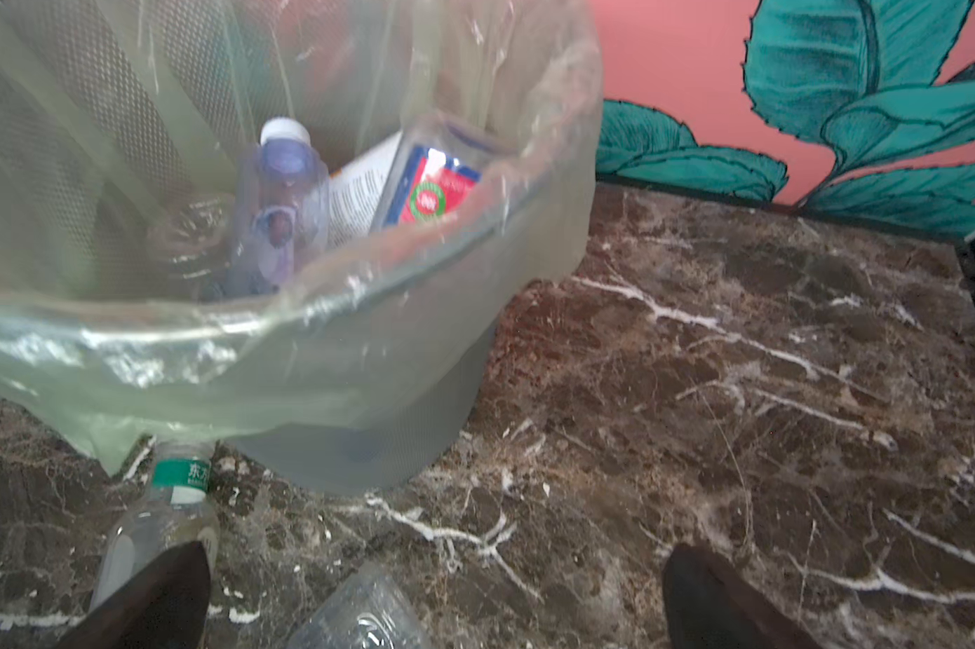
fingertips → the bin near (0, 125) ... 25.4 centimetres.
